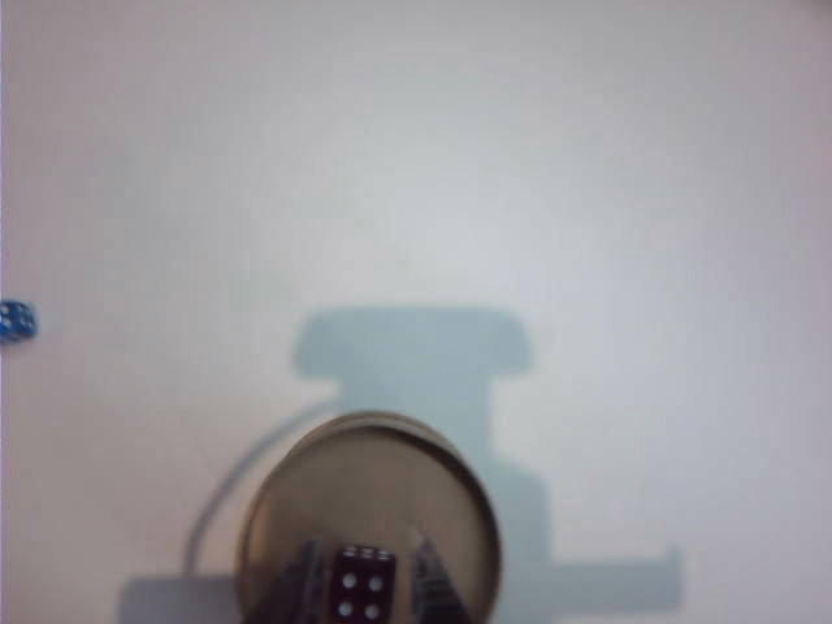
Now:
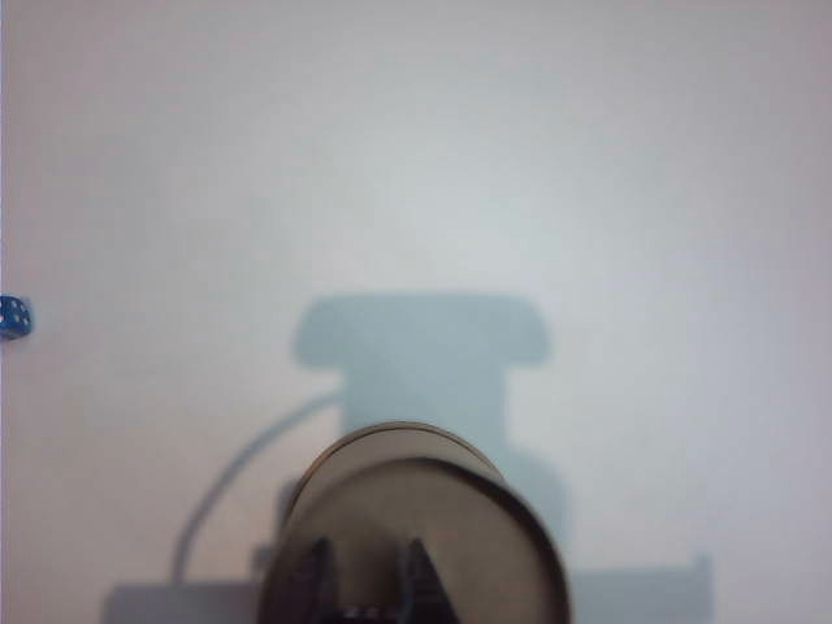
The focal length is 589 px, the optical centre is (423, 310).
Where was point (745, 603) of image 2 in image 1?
[713, 595]
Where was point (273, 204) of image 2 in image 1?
[272, 224]
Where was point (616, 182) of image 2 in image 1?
[592, 202]
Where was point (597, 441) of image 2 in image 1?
[574, 444]
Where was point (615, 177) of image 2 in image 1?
[591, 197]
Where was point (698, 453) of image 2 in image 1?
[668, 454]
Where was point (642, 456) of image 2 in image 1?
[616, 458]
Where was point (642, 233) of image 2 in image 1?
[616, 249]
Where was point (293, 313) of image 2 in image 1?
[290, 326]
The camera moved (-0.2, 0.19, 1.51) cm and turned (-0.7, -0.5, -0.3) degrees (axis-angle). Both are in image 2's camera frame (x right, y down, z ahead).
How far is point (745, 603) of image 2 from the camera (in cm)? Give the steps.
In image 1: (713, 595)
Lens distortion: small
With the camera's turn undone = (713, 595) rotated by (0.7, 0.5, 0.3) degrees = (716, 589)
Parallax in x = 716 - 745 = -29 px
Pixels from centre = 716 - 423 = 293 px
Depth = (focal length * move right - pixels from centre * move ahead) / parallax = (589 * (-0.2) - 293 * 1.51) / (-29) = (-117.8 - 442.43) / (-29) = -560.23 / (-29) = 19.3 cm
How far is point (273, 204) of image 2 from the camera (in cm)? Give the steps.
In image 1: (272, 224)
Lens distortion: small
With the camera's turn undone = (272, 224) rotated by (0.7, 0.5, 0.3) degrees = (278, 216)
Parallax in y = 216 - 204 = 12 px
Pixels from centre = 216 - 310 = -94 px
Depth = (focal length * move down - pixels from centre * move ahead) / parallax = (589 * 0.19 - (-94) * 1.51) / 12 = (111.91 - (-141.94)) / 12 = 253.85 / 12 = 21.2 cm
